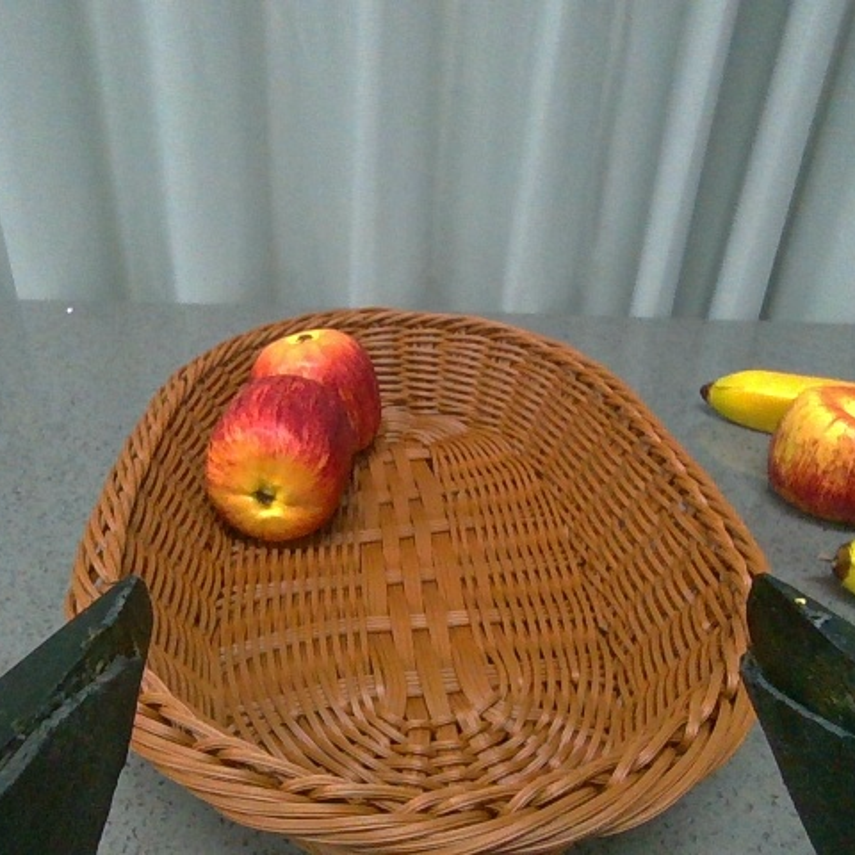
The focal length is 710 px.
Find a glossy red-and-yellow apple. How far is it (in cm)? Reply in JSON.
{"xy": [280, 446], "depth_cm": 30.0}
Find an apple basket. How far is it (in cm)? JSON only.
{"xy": [487, 663], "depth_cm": 27.4}
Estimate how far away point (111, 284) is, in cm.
68.5
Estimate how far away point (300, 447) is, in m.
0.302
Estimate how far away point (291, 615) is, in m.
0.293
